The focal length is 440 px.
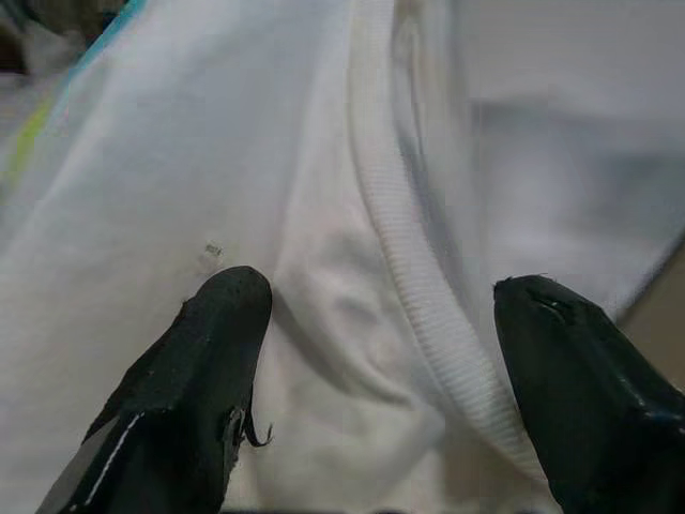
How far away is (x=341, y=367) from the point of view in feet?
0.311

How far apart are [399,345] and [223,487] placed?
4.1 centimetres

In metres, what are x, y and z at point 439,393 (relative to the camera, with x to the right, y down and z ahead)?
(0.018, 0.027, 0.086)

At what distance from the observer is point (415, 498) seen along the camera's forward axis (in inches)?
3.49

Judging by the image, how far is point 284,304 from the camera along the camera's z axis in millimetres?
98

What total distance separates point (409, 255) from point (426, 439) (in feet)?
0.124

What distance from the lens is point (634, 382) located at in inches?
2.38

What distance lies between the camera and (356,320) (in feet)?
0.309

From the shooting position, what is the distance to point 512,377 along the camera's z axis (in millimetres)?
82

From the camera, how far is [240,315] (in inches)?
3.30

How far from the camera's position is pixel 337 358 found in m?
0.095

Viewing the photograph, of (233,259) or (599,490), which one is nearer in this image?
(599,490)

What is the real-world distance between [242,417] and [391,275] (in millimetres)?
41

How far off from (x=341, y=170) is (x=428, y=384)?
53mm

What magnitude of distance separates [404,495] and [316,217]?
0.063 metres

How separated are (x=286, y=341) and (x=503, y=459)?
0.051m

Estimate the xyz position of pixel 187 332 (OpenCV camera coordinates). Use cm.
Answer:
(-2.6, 1.3, 7.1)

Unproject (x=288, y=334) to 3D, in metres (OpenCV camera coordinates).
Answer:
(-0.013, 0.018, 0.100)

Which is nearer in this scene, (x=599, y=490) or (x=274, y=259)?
(x=599, y=490)

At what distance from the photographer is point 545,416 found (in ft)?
0.258

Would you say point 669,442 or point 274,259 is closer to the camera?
point 669,442
